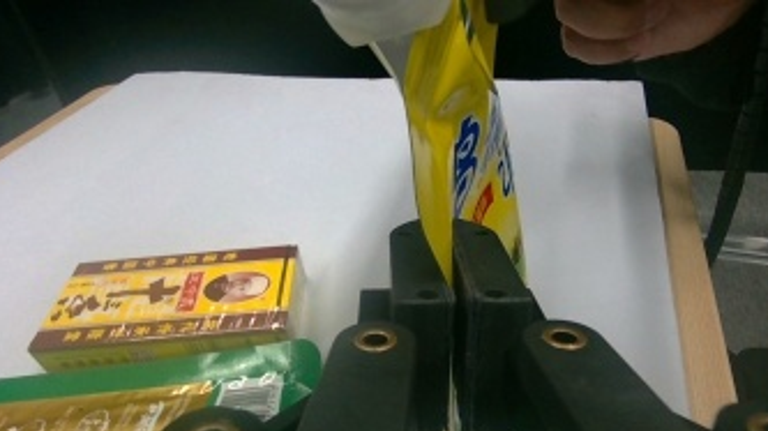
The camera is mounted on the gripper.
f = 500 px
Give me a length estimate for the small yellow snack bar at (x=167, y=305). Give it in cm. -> 12.3 cm.
